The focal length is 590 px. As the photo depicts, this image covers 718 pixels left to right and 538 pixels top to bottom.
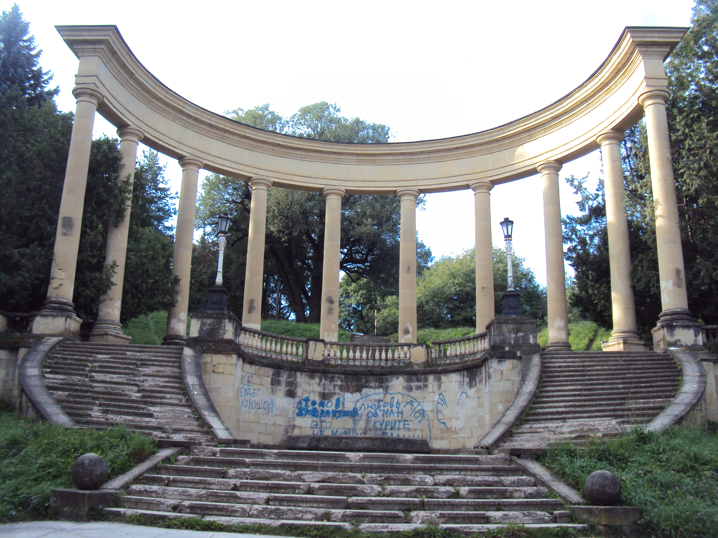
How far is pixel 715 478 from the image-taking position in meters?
14.2

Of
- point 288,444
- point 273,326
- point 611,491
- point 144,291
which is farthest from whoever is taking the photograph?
point 273,326

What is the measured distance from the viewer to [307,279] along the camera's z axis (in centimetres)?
6781

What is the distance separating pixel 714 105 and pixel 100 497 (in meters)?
35.4

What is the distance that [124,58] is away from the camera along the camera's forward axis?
111 feet

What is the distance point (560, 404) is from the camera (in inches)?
938

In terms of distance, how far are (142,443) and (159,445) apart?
956mm

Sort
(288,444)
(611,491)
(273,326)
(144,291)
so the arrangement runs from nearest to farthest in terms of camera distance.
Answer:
1. (611,491)
2. (288,444)
3. (144,291)
4. (273,326)

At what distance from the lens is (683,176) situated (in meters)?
33.3

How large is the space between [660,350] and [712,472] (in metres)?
15.3

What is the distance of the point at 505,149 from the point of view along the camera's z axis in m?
39.8

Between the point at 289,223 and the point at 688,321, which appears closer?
the point at 688,321

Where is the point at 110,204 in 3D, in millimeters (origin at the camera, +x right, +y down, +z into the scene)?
(-13838, -3606, 33000)

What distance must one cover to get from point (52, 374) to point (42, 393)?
2459 millimetres

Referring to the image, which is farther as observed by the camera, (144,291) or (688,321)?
(144,291)

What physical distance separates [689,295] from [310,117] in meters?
44.5

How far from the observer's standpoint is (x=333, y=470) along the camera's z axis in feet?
51.1

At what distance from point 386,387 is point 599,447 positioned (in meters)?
14.7

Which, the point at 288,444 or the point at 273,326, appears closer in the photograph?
the point at 288,444

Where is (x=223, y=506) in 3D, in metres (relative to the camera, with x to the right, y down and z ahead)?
(-2.97, 5.22, 13.01)

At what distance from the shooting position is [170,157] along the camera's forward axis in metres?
38.7

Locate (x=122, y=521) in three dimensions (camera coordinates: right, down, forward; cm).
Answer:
(-503, 539, 1260)

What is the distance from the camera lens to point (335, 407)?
97.0 feet
